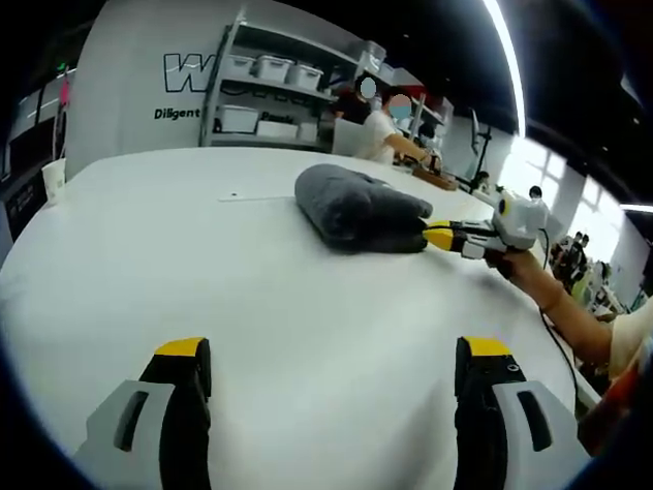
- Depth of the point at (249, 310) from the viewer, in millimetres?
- About 155 mm from the camera.
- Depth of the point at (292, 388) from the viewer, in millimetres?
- About 110 mm from the camera.
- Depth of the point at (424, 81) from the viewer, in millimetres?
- About 3271 mm from the camera.
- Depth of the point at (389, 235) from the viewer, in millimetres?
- About 286 mm from the camera.
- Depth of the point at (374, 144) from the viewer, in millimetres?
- About 1347 mm from the camera.
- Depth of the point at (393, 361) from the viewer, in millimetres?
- About 141 mm from the camera.
